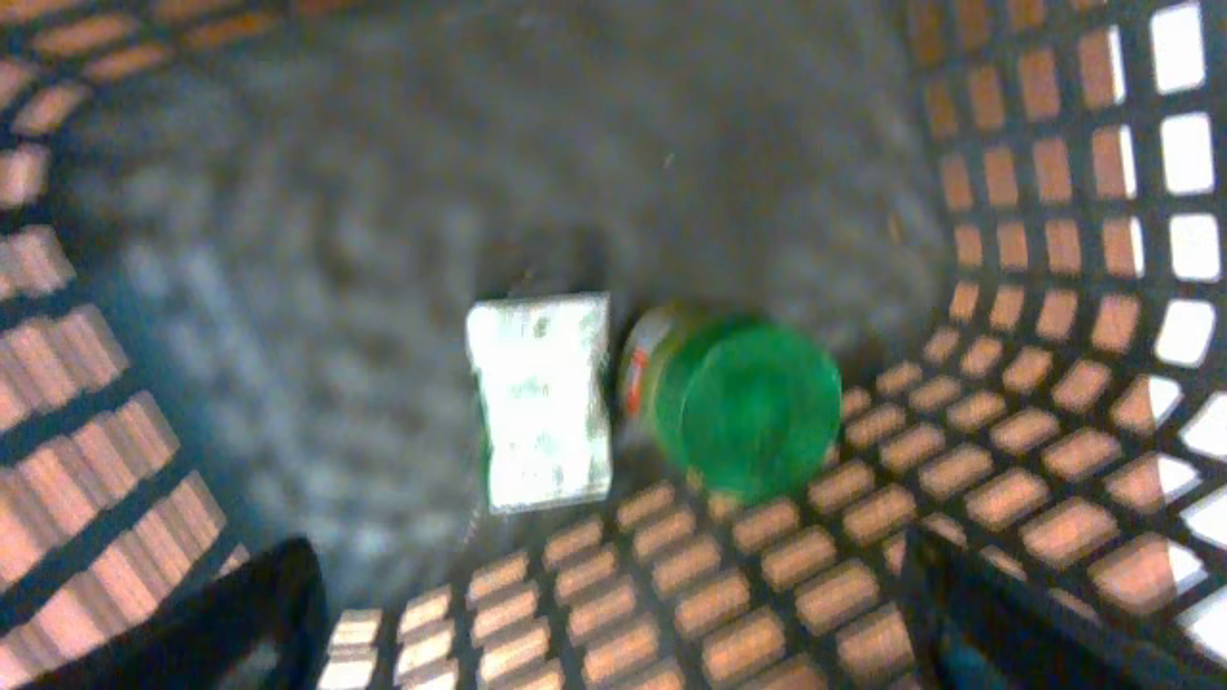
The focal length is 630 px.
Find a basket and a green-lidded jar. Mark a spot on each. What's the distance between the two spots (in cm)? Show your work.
Basket: pixel (1032, 439), depth ≈ 23.9 cm
Green-lidded jar: pixel (725, 380), depth ≈ 22.1 cm
Offset across the image ≈ 12.5 cm
Depth offset = 23.9 − 22.1 = 1.8 cm
Distance = √(offset across the image² + depth offset²) = √(12.5² + 1.8²) = 12.6 cm
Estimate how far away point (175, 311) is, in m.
0.244
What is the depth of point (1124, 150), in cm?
22.8
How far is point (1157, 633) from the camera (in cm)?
17.0
